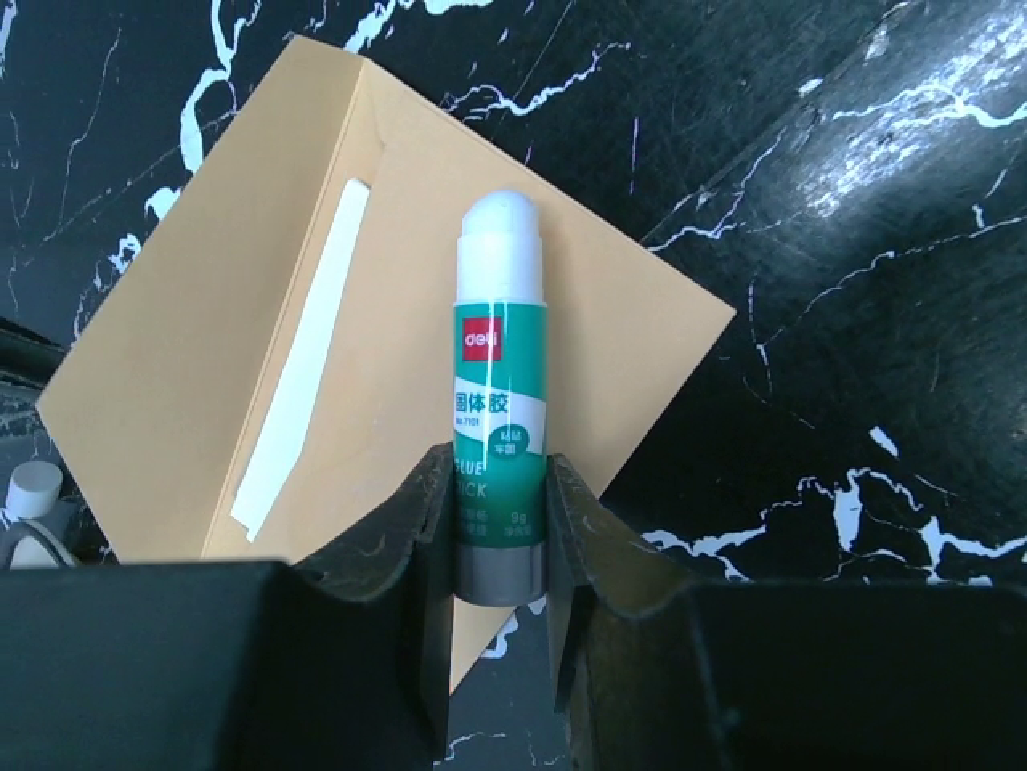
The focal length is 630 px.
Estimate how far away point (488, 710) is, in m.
0.184
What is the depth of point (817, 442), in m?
0.121
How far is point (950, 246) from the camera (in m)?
0.104
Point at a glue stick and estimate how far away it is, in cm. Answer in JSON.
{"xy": [498, 309], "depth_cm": 12.1}
